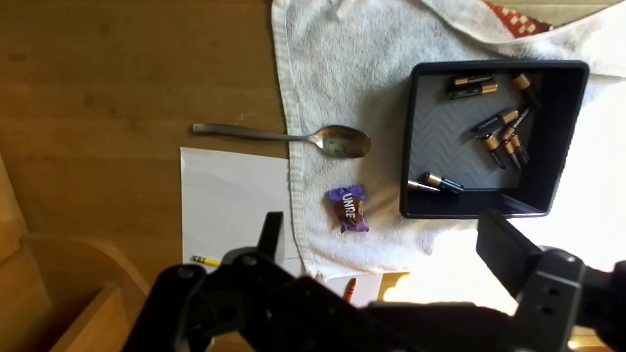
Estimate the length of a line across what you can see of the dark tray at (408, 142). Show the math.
Real size ≈ 16.7 cm
Opposite edges: (403, 139), (571, 140)
Size in the image = sqrt((571 - 403)^2 + (140 - 139)^2) = 168 px
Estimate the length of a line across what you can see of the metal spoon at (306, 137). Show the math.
Real size ≈ 20.9 cm
Opposite edges: (193, 125), (371, 145)
Size in the image = sqrt((371 - 193)^2 + (145 - 125)^2) = 179 px
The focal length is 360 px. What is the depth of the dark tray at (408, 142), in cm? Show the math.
Depth = focal length * real size / size in the image = 360 * 16.7 / 168 = 35.8 cm
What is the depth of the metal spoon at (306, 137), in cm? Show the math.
Depth = focal length * real size / size in the image = 360 * 20.9 / 179 = 42.0 cm
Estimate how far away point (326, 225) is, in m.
0.47
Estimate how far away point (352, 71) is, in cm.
39.5
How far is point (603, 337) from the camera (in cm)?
11.4
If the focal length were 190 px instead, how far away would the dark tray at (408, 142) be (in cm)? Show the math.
Depth = focal length * real size / size in the image = 190 * 16.7 / 168 = 18.9 cm
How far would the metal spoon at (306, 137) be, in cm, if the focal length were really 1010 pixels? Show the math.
Depth = focal length * real size / size in the image = 1010 * 20.9 / 179 = 117.9 cm
